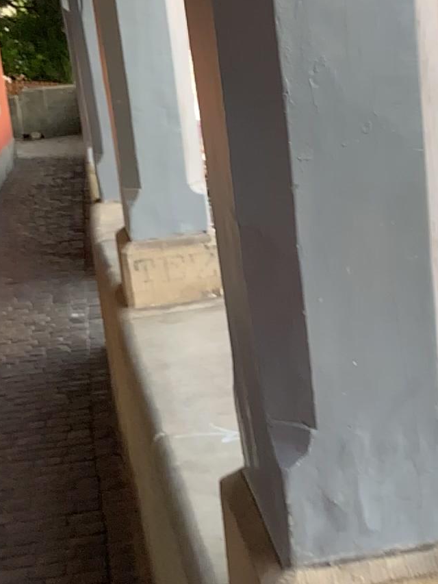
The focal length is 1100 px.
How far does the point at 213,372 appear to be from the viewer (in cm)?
239

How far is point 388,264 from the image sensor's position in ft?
3.55

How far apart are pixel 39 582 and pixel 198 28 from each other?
2.25m

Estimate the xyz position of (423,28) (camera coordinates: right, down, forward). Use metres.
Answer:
(0.19, -0.25, 1.03)

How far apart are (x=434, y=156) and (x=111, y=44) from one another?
2161 mm

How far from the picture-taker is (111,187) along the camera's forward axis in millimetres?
3151

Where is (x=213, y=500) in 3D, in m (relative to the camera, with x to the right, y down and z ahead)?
(-0.01, 0.33, 1.73)

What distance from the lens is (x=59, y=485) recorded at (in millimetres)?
3765

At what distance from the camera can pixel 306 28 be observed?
1.03m

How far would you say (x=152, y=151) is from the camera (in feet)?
10.2

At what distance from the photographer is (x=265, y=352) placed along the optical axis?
1127 mm

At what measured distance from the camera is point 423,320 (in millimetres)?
1085

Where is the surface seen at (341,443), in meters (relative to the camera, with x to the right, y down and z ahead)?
(0.13, 0.16, 1.12)

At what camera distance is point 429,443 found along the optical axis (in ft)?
3.72
